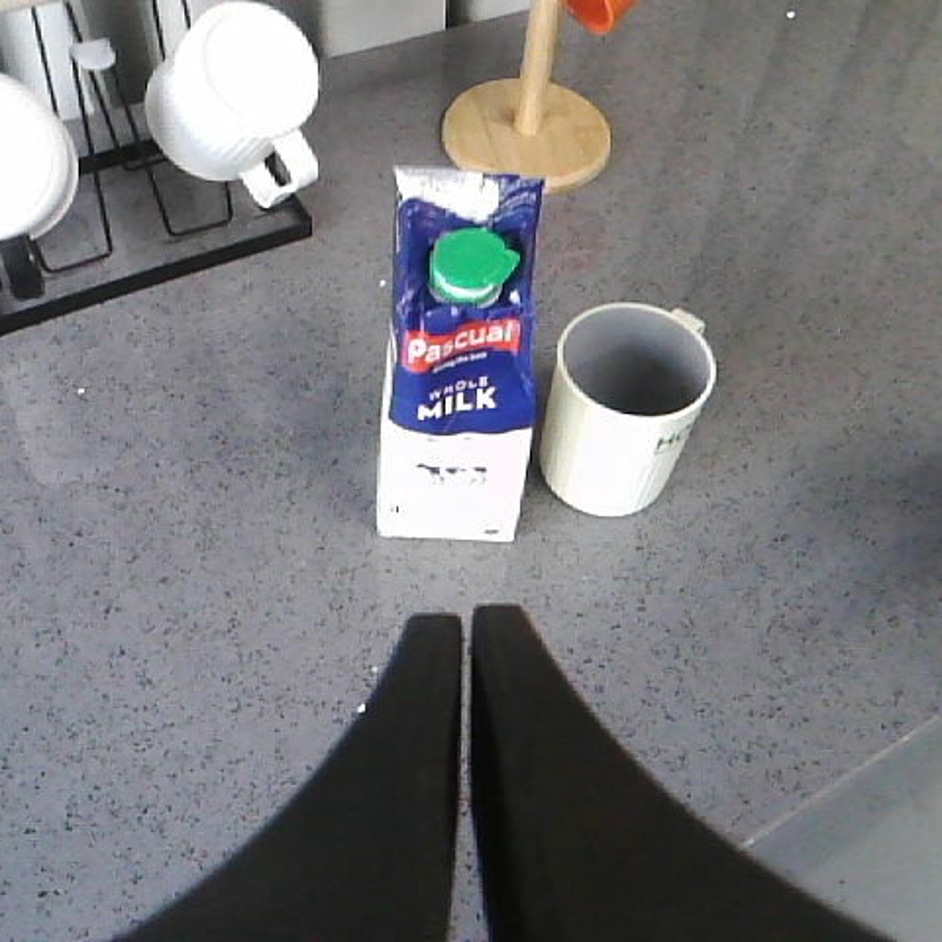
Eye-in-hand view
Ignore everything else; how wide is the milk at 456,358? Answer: My estimate is 6.3 cm.
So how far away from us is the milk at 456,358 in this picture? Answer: Approximately 41.4 cm.
